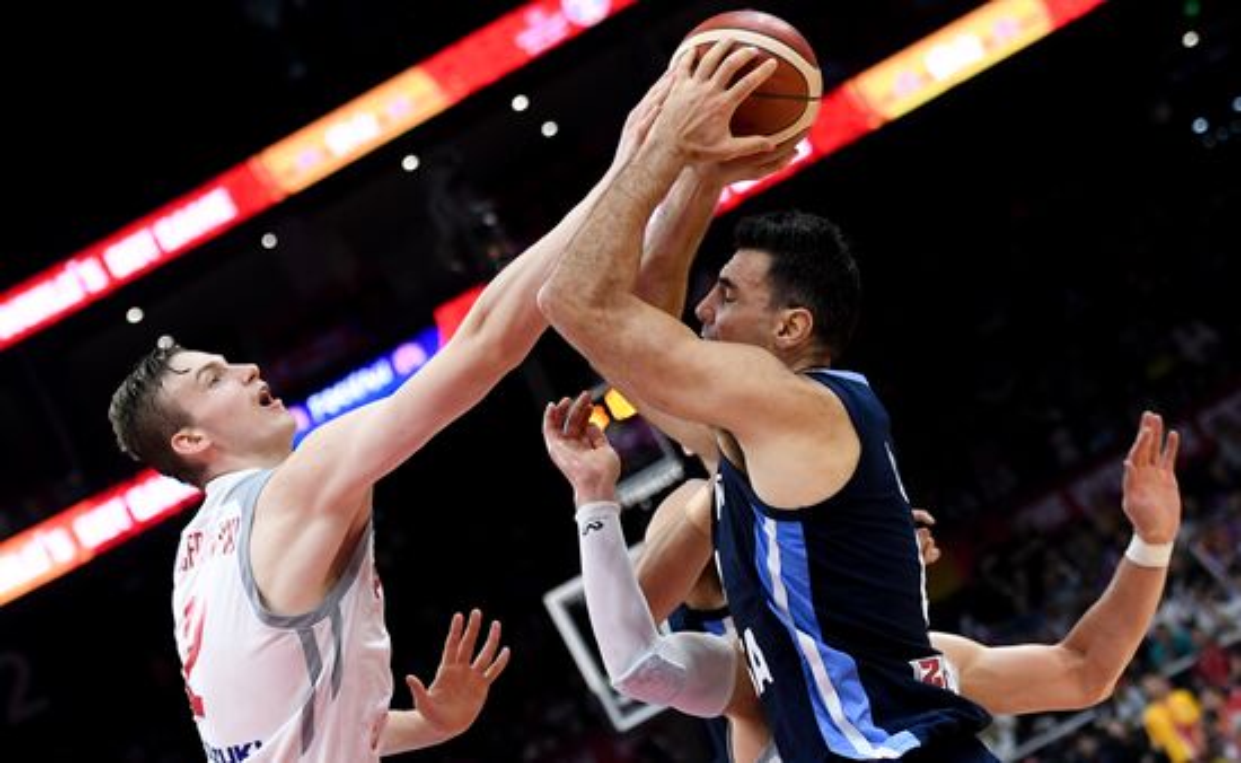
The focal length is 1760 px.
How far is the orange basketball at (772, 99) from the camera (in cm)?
372.9
